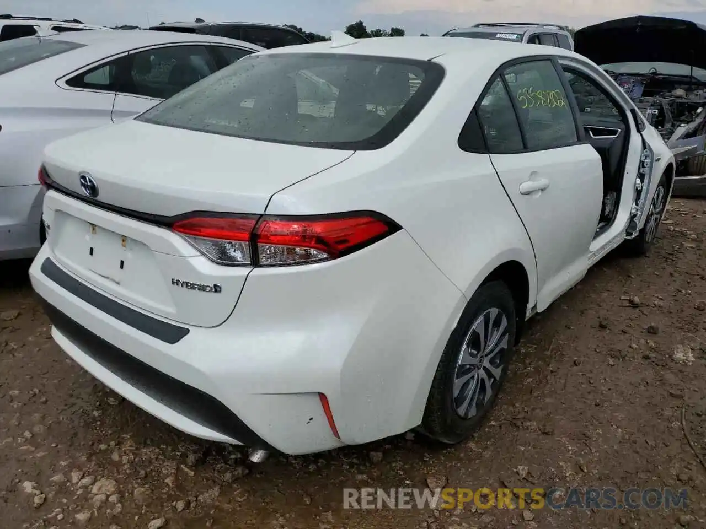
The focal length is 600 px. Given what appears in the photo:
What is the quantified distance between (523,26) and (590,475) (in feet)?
28.0

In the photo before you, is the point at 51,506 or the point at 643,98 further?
the point at 643,98

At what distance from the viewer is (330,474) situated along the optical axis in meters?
2.31

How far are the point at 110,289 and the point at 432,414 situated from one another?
1215mm

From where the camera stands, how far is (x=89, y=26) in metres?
9.52

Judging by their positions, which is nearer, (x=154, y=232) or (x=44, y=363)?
(x=154, y=232)

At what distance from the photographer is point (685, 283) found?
4129 millimetres

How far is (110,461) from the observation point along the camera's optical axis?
233 cm

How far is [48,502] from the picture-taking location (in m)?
2.13

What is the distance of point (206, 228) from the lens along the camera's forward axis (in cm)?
171

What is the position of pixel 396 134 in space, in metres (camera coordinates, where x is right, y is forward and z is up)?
(0.15, 2.02, 0.44)

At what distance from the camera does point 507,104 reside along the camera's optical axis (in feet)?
8.40

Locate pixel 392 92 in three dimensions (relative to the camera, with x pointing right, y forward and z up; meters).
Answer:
(0.15, 2.28, 0.65)

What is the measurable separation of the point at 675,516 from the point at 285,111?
80.8 inches

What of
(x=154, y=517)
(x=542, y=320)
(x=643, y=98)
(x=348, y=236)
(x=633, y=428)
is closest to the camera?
(x=348, y=236)

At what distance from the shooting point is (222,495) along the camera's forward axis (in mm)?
2197

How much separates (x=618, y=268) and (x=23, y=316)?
3950mm

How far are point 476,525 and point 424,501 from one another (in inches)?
8.0

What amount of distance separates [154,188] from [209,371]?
57 centimetres

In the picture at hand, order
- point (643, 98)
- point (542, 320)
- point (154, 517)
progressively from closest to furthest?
point (154, 517) < point (542, 320) < point (643, 98)

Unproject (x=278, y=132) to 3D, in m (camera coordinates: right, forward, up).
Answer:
(-0.27, 2.15, 0.47)

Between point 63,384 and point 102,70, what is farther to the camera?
point 102,70

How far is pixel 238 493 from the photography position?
86.9 inches
